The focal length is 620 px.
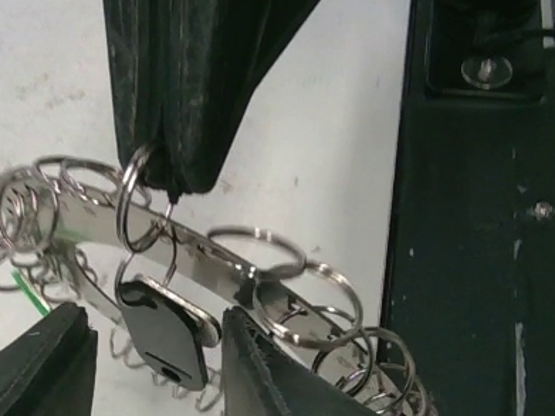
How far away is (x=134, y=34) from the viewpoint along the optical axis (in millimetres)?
111

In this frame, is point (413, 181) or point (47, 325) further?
point (413, 181)

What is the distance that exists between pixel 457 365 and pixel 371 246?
0.257ft

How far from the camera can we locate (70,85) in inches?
17.43

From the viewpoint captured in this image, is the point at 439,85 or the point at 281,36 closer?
the point at 281,36

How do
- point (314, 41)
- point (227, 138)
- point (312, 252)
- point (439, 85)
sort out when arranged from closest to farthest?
point (227, 138), point (312, 252), point (439, 85), point (314, 41)

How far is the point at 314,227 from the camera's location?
367 millimetres

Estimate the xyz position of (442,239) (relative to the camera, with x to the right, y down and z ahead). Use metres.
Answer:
(0.089, 0.018, 0.360)

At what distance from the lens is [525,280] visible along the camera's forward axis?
0.344m

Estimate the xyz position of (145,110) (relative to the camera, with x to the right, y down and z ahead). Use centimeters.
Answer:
(-2.5, -1.8, 11.4)

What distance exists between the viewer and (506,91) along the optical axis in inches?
16.28

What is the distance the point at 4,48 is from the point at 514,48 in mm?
370

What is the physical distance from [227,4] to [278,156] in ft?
0.952

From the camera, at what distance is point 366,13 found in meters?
0.471

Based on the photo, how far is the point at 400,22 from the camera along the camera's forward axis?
0.465 metres

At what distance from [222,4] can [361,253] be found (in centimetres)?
26.2

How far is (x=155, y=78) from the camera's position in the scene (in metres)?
0.114

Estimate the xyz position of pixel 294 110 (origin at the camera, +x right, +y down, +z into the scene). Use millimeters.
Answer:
(10, -64, 420)

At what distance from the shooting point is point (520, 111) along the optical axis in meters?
0.411

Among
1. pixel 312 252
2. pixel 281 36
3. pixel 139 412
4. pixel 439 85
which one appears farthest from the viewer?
pixel 439 85

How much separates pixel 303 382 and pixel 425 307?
0.253m

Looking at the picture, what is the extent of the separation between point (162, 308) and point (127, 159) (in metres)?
0.038

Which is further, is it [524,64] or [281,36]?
[524,64]
